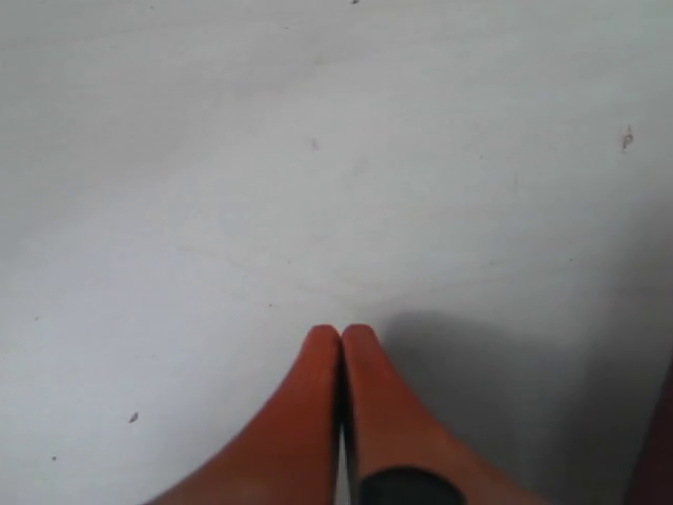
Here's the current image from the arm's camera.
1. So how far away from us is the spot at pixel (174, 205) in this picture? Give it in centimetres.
approximately 15.6 centimetres
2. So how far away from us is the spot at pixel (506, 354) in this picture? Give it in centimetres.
approximately 14.5 centimetres
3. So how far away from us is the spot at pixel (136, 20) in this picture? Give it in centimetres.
approximately 16.9 centimetres
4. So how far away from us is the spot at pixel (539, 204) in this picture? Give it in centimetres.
approximately 15.3 centimetres
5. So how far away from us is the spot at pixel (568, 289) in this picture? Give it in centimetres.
approximately 14.8 centimetres
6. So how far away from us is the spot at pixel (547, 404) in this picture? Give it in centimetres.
approximately 14.2 centimetres
